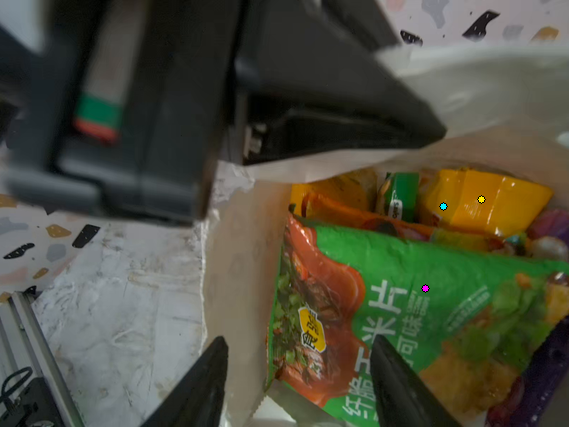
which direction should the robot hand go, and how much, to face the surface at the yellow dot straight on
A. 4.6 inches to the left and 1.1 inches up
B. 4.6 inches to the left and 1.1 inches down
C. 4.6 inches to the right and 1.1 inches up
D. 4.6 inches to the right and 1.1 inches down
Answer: C.
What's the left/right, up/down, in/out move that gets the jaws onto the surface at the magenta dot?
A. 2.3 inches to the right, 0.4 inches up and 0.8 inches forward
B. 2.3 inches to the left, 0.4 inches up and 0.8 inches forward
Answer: A.
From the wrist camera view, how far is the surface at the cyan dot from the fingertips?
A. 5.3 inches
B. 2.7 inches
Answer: A.
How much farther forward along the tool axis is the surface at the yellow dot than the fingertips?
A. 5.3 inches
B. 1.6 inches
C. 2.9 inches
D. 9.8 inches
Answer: C.
